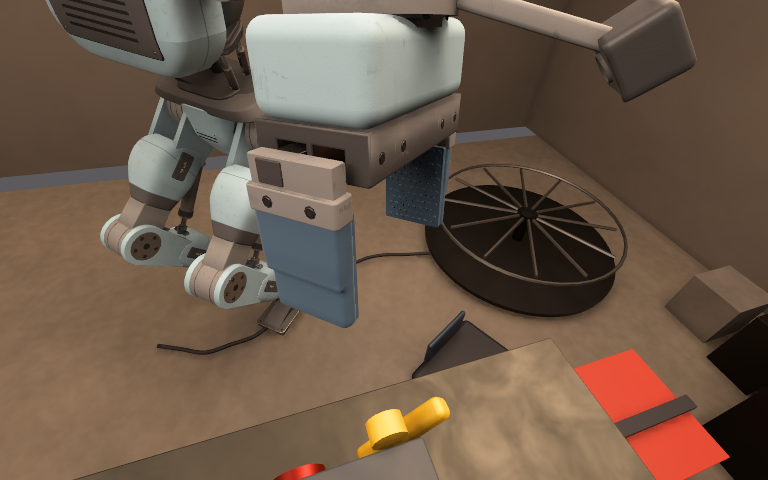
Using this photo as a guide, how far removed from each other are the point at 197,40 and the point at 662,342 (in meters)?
1.931

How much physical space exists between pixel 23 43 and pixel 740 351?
330.7 centimetres

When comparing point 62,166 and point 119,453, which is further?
point 62,166

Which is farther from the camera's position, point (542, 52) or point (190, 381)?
point (542, 52)

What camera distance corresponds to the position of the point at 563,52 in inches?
99.86

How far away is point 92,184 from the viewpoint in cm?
205.3

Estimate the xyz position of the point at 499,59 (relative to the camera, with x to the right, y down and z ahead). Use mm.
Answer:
(794, -1241, 2537)

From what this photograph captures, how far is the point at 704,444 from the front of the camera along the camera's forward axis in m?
1.045

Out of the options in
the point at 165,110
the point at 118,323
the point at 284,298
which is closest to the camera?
the point at 284,298

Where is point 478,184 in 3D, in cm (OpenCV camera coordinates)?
(59.8, -35.1, 233.6)

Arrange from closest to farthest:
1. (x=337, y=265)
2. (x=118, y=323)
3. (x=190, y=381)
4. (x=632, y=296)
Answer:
(x=337, y=265) < (x=190, y=381) < (x=118, y=323) < (x=632, y=296)

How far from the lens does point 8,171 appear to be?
203.1cm

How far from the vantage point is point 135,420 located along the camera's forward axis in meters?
1.186

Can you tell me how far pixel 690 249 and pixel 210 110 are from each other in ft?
7.730

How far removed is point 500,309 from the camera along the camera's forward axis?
1.621 m

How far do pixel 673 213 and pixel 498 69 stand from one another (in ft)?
4.680

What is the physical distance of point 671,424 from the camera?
108.0 centimetres

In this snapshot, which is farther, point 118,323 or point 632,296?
point 632,296

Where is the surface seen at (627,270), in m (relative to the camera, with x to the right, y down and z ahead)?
(1.228, 0.154, 1.860)

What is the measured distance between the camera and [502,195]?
2.195 meters

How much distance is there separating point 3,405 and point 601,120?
10.289 ft

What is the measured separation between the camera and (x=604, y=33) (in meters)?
0.125

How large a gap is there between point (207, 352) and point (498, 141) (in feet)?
7.813
